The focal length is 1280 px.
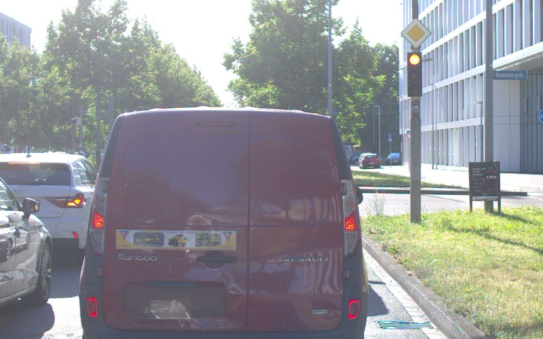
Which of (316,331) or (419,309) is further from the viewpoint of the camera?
(419,309)

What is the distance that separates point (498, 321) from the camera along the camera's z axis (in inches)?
410

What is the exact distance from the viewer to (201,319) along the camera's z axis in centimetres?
747

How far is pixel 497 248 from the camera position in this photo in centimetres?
1791

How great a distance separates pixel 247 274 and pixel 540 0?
65028 mm

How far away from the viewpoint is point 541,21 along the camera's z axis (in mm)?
70099

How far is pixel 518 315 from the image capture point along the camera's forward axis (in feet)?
35.1

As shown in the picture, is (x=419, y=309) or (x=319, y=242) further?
(x=419, y=309)

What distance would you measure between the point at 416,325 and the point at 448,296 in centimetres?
98

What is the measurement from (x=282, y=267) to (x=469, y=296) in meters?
5.11

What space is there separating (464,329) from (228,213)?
3.65 metres

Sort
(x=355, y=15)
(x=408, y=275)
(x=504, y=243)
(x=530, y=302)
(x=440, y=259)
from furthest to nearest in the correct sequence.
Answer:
(x=355, y=15) > (x=504, y=243) > (x=440, y=259) > (x=408, y=275) > (x=530, y=302)

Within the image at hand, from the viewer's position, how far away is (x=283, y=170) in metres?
7.51

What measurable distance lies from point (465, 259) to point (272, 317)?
882 cm

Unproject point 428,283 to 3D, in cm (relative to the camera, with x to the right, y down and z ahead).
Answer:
(168, 122, 1373)

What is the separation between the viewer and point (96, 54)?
223 feet

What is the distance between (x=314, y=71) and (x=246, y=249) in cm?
5935

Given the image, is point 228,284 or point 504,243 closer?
point 228,284

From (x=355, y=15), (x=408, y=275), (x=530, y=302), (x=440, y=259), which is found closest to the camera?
(x=530, y=302)

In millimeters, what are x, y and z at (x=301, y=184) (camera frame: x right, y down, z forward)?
(173, 89, 7514)

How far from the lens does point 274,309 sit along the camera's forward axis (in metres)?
7.45

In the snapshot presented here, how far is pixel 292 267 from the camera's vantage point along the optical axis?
295 inches

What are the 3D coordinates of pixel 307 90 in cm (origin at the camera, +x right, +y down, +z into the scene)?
(183, -403, 6576)
